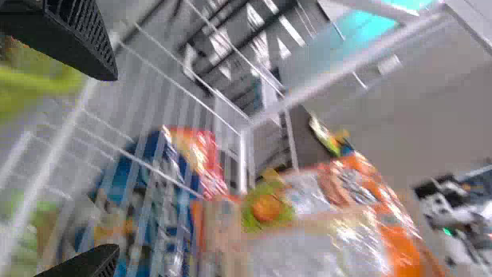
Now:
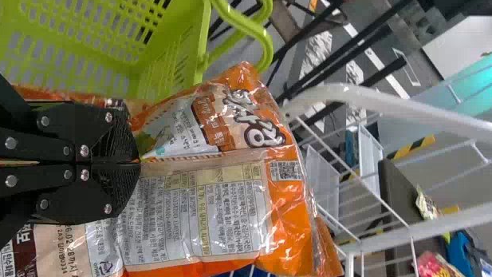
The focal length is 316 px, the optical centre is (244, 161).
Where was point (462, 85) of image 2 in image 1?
[344, 23]
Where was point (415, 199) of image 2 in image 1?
[309, 120]
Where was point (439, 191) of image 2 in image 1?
[331, 118]
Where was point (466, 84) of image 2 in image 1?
[347, 22]
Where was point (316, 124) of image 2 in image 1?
[222, 71]
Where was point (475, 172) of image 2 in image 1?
[357, 97]
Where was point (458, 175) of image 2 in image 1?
[344, 101]
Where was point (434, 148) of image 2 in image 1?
hidden
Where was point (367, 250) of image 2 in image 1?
[253, 124]
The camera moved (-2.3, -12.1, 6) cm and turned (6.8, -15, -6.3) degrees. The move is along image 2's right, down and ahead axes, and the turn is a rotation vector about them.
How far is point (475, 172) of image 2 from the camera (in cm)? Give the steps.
Same point in image 1: (357, 97)
Lens distortion: small
Corrected for the turn = (357, 97) rotated by (-6.8, 15, 6.3) degrees = (465, 148)
Shift in y = 148 − 172 = -24 px
Pixels from centre = 148 − 161 = -13 px
Depth = (focal length × move down − pixels from centre × move ahead) / shift = (316 × (-12.1) − (-13) × 6) / (-24) = (-3823.6 − (-78)) / (-24) = -3745.6 / (-24) = 156.1 cm
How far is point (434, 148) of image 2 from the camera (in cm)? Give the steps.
Same point in image 1: hidden, so can't triangulate
Depth ≈ 195.5 cm
